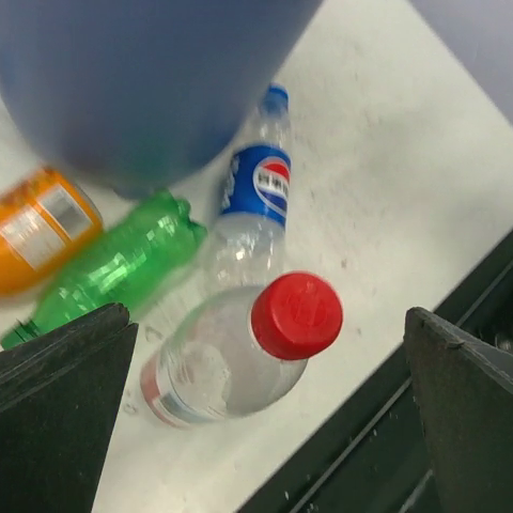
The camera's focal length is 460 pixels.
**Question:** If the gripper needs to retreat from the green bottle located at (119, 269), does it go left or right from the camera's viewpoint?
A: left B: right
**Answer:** B: right

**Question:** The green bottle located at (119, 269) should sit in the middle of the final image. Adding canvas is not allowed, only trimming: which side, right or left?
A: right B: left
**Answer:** A: right

